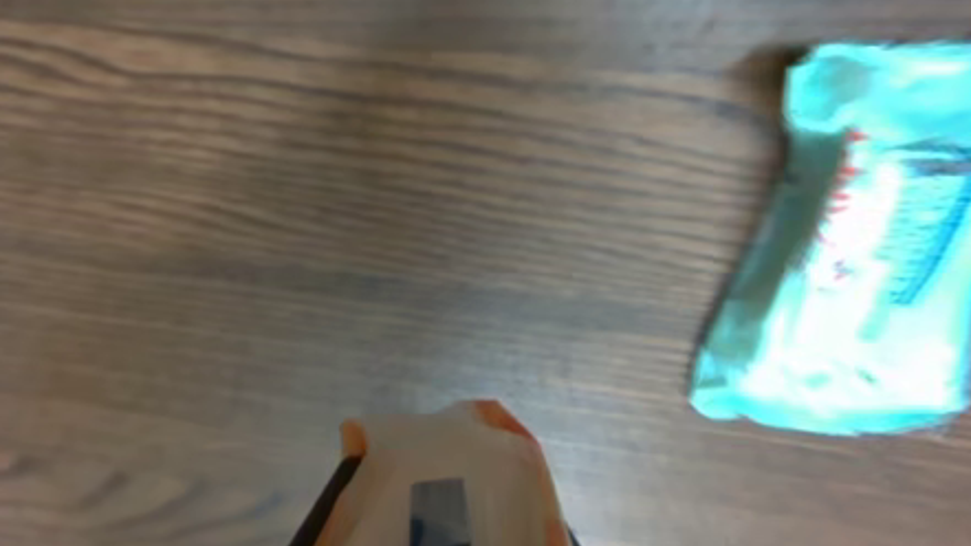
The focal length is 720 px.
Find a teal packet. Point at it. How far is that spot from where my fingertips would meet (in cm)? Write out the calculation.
Where the fingertips would meet: at (426, 502), depth ≈ 9.5 cm
Teal packet: at (943, 128), depth ≈ 17.0 cm
Forward = object depth − fingertip depth = 17.0 − 9.5 = 7.5 cm
Right of the fingertips ≈ 12.3 cm
Down from the fingertips ≈ -6.3 cm
Distance = √(forward² + right² + down²) = √(7.5² + 12.3² + (-6.3)²) = 15.7 cm
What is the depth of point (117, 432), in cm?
26.7
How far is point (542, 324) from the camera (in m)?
0.235
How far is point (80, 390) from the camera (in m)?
0.263
